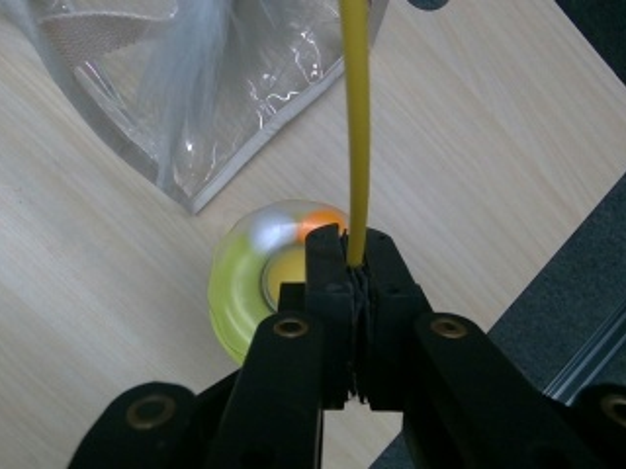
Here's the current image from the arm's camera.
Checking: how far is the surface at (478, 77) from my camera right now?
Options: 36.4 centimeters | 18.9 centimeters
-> 36.4 centimeters
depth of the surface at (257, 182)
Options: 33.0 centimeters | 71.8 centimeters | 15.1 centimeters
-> 33.0 centimeters
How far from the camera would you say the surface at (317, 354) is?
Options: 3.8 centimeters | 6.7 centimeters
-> 6.7 centimeters
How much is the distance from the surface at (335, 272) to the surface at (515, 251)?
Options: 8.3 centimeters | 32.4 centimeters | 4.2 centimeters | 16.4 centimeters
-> 32.4 centimeters
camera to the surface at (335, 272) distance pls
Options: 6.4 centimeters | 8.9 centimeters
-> 8.9 centimeters
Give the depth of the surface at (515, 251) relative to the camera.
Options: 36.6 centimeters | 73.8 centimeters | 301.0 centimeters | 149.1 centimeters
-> 36.6 centimeters
